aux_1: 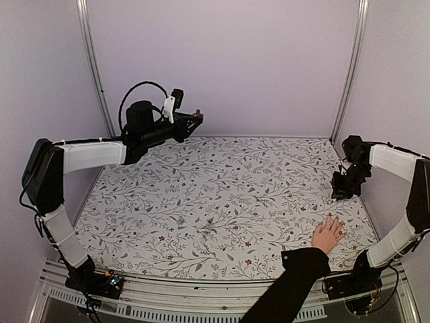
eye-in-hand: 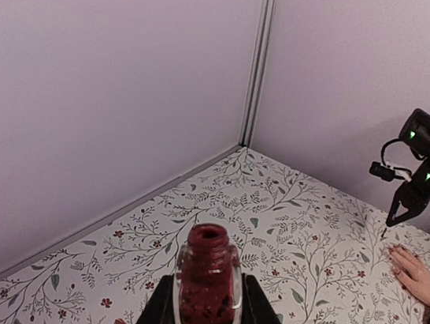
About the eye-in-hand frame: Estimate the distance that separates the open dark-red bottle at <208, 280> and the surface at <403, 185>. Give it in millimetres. Around 481mm
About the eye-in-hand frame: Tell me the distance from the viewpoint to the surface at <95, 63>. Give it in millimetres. Around 372mm
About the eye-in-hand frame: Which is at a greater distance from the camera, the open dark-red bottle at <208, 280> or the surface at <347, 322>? The surface at <347, 322>
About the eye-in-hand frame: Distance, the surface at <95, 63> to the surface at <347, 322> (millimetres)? Around 579mm
